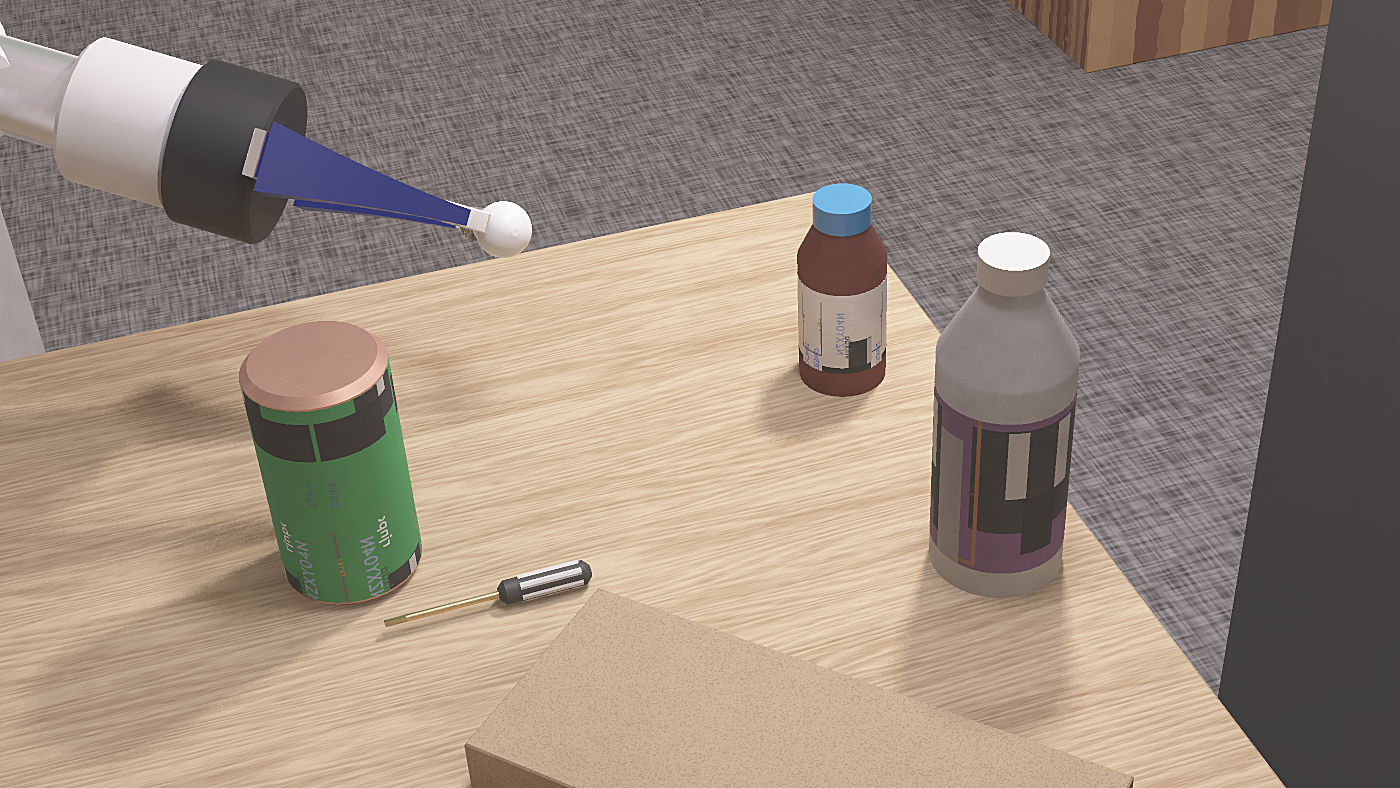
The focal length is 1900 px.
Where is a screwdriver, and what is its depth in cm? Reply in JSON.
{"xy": [517, 589], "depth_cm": 87.9}
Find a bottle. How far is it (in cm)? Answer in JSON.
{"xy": [1003, 427], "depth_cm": 81.5}
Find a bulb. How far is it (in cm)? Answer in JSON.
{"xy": [503, 230], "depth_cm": 91.1}
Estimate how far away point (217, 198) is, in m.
0.90
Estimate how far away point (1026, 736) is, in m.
0.81
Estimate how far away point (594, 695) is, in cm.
79.9
